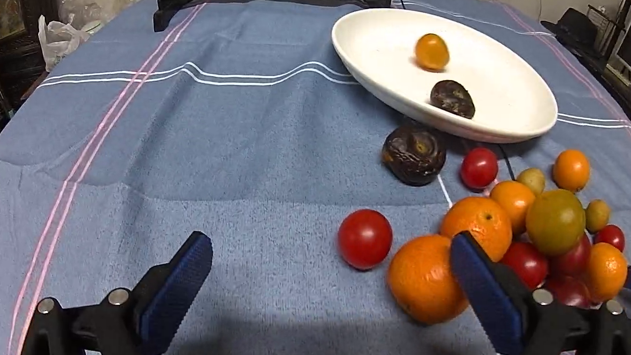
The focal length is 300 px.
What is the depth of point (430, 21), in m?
0.36
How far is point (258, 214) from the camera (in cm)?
16.7
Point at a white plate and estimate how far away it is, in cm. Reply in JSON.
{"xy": [503, 132], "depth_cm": 19.2}
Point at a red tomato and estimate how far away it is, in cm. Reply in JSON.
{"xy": [364, 238], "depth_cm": 14.1}
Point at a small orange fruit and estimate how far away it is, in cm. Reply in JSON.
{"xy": [432, 52], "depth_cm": 28.7}
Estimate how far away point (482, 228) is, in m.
0.14
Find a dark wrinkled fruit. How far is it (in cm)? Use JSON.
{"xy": [452, 98], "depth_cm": 22.6}
